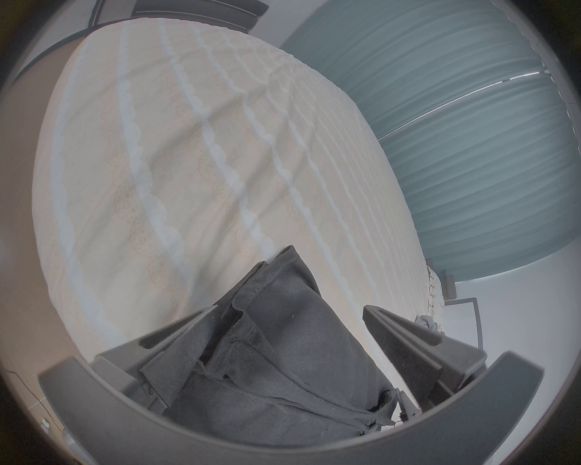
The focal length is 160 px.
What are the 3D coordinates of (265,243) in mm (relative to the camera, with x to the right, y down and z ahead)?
(-25, 11, 155)

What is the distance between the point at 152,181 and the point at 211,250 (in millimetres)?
75

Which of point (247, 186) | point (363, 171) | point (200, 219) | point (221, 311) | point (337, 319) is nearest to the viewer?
point (221, 311)

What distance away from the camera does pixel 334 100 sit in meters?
0.520

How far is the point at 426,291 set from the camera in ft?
2.855

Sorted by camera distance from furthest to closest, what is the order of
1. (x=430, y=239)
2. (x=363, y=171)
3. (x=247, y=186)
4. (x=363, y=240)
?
(x=430, y=239), (x=363, y=171), (x=363, y=240), (x=247, y=186)

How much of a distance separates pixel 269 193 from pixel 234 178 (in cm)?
4.3

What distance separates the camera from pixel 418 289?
2.166ft

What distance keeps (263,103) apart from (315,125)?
13.8 cm

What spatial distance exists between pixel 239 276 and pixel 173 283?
5.4cm

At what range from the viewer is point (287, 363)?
128mm

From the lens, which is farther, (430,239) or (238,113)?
(430,239)

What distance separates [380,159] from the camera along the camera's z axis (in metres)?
0.705

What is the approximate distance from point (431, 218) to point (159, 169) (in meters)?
1.904

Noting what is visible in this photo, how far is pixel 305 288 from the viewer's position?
0.550 ft

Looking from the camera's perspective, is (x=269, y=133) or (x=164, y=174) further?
(x=269, y=133)

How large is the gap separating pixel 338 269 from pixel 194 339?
200 millimetres

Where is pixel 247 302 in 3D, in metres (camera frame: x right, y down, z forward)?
(-0.036, 0.058, 0.122)

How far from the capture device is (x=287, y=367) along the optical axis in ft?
0.410

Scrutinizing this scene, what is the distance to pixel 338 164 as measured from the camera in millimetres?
315

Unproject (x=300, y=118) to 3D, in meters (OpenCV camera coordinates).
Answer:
(0.021, -0.225, 0.268)

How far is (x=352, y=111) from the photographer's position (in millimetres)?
682

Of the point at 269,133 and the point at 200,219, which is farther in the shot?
the point at 269,133
